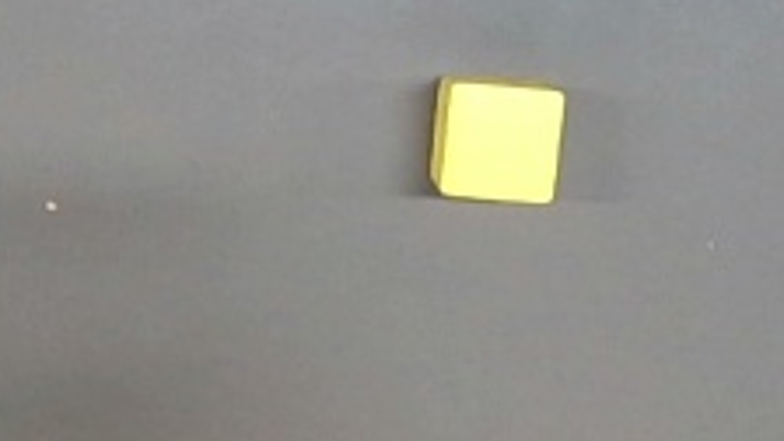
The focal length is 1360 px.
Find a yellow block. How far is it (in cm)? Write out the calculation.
Location: (502, 131)
Edges: (434, 135), (559, 145)
Size in the image = sqrt((559 - 434)^2 + (145 - 135)^2) = 125 px
True size ≈ 5.5 cm
Distance = focal length * true size / size in the image = 1360 * 5.5 / 125 = 59.8 cm
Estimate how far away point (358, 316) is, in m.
0.653
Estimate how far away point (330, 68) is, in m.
0.630
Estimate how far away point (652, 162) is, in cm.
63.8
